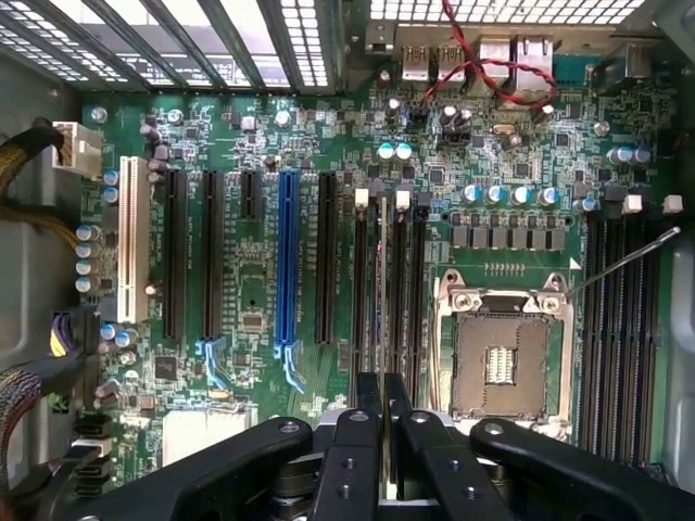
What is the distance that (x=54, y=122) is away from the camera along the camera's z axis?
8.16 inches

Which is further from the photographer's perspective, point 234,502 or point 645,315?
point 645,315

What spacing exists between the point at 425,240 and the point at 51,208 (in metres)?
0.194

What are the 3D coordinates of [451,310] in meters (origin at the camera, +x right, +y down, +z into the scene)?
(0.056, 0.024, 0.229)

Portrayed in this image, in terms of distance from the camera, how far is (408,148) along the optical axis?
8.66 inches

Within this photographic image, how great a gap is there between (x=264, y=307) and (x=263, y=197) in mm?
60

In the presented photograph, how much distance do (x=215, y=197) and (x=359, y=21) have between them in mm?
110

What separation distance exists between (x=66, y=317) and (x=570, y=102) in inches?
11.10

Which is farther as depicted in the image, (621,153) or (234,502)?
(621,153)

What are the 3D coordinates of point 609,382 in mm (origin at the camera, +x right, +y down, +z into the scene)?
(141, 63, 227)

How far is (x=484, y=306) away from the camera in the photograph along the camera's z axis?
8.96 inches

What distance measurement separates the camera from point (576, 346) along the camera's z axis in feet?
0.755

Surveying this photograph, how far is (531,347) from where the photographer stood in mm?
229

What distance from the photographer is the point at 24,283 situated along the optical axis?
0.670ft

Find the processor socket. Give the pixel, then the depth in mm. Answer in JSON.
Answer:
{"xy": [501, 354], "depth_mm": 230}

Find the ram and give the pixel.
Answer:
(382, 282)

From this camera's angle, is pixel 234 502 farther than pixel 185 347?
No

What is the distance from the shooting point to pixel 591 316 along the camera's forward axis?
0.223m

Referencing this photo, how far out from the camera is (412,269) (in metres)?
0.228
